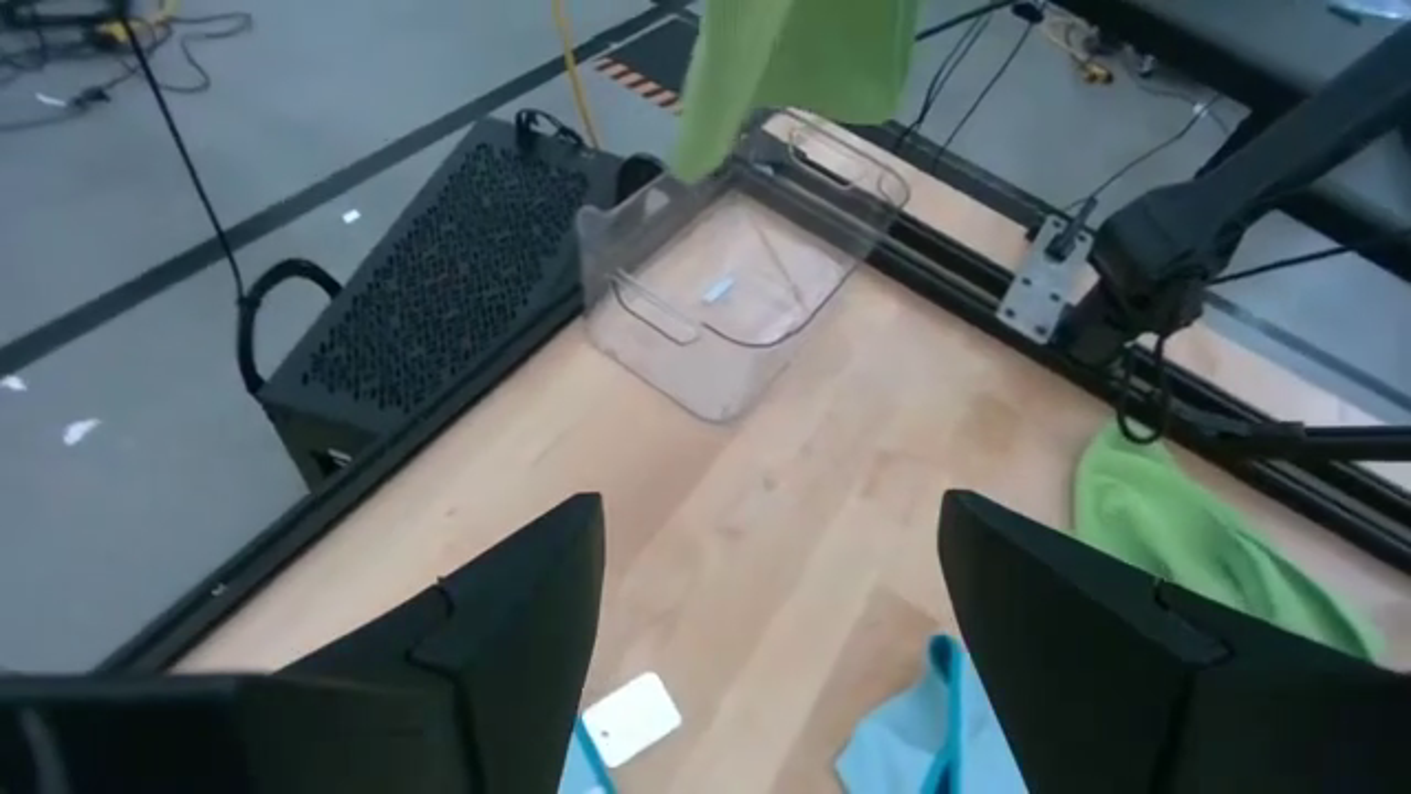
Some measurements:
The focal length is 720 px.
Query: How long is the white card at pixel x=629, y=720 in actual size (cm)? Answer in a sentence.
Result: The longest measurement of the white card at pixel x=629, y=720 is around 4.9 centimeters.
Query: The white card at pixel x=629, y=720: how wide (cm)? Answer in a sentence.
Result: From the image, the width of the white card at pixel x=629, y=720 is estimated at 3.4 centimeters.
Query: Tell me the distance between the camera and the blue towel at pixel x=929, y=746. Answer in cm. Answer in a sentence.
Result: Along the camera's viewing axis, the blue towel at pixel x=929, y=746 is 40.2 centimeters out.
Query: Tell which is farther away: the green towel at pixel x=1154, y=519 or the black perforated box at pixel x=433, y=323. Answer in a sentence.
Result: Of the green towel at pixel x=1154, y=519 and the black perforated box at pixel x=433, y=323, the camera is farther from the black perforated box.
